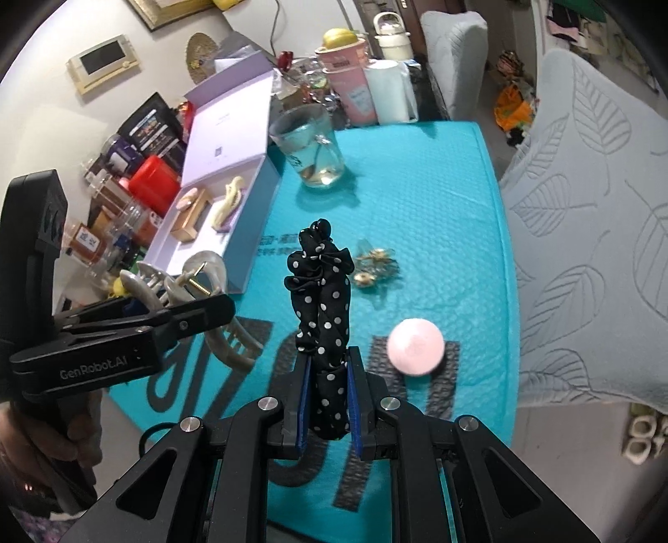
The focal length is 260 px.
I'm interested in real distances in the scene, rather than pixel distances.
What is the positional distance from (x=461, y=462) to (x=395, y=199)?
306mm

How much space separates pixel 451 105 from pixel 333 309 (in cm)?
55.7

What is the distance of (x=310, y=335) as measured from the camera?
110 millimetres

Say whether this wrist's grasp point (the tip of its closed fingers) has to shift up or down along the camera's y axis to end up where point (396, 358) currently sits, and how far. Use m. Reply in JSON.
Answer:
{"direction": "down", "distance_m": 0.025}

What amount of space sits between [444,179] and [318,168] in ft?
0.568

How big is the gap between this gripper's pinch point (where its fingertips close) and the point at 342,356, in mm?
22

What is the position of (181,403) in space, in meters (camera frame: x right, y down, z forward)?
(-0.196, 0.158, 0.276)

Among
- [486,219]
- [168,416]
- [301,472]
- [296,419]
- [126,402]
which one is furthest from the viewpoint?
[126,402]

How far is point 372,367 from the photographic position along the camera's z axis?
0.751 feet

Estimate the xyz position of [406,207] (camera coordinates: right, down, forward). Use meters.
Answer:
(0.095, -0.095, 0.297)

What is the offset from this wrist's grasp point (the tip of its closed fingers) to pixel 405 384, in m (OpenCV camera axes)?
(0.067, 0.052, 0.081)

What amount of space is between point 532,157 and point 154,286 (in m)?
0.495

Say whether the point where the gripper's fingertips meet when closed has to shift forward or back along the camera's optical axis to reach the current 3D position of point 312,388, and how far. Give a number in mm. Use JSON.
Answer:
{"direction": "back", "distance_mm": 26}

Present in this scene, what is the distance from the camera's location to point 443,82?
0.420 m

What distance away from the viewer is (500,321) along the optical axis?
200 mm

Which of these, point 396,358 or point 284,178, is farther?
point 284,178

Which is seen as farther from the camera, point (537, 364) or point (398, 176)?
point (398, 176)

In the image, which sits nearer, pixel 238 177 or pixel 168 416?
pixel 168 416

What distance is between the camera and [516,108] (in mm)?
1037

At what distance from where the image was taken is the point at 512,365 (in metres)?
0.177

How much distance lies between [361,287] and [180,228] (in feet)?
1.115

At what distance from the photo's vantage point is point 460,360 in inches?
7.91

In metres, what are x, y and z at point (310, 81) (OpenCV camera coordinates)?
(-0.048, -0.541, 0.525)

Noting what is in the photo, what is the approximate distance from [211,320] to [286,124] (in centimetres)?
31.8

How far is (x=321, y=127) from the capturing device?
11.11 inches

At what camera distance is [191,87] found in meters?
0.626

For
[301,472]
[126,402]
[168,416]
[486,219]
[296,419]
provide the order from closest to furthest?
1. [296,419]
2. [301,472]
3. [486,219]
4. [168,416]
5. [126,402]
